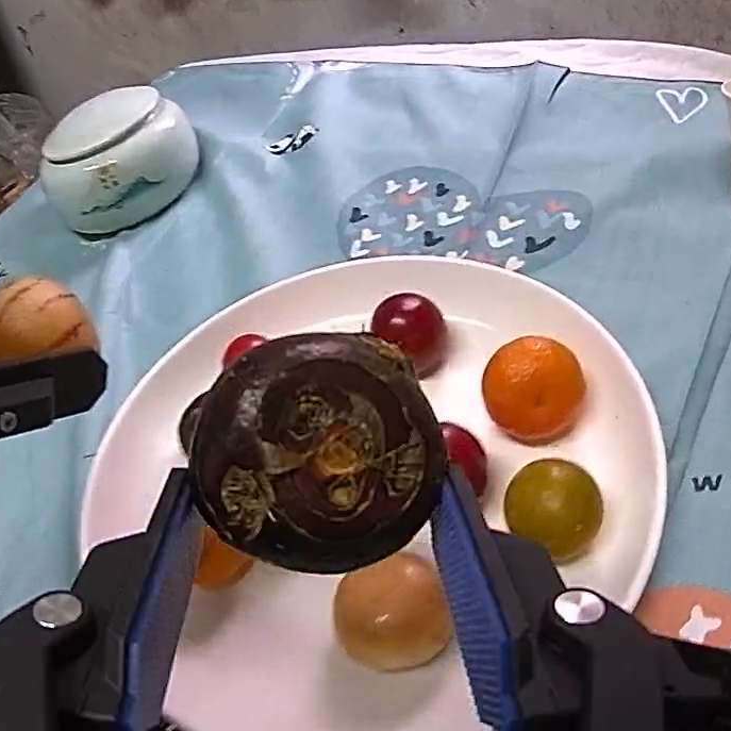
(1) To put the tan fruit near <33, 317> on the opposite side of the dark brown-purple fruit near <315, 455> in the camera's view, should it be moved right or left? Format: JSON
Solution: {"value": "right"}
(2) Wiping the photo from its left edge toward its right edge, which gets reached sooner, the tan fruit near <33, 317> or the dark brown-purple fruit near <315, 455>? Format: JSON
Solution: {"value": "the tan fruit"}
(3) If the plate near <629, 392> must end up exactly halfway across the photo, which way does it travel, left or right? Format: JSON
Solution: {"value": "left"}
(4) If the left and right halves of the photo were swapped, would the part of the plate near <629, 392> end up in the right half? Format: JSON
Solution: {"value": "no"}
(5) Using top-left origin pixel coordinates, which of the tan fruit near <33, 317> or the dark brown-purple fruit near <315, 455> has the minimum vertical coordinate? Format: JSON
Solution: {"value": "the tan fruit"}
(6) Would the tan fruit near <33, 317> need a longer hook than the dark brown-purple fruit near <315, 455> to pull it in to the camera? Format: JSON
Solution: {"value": "yes"}
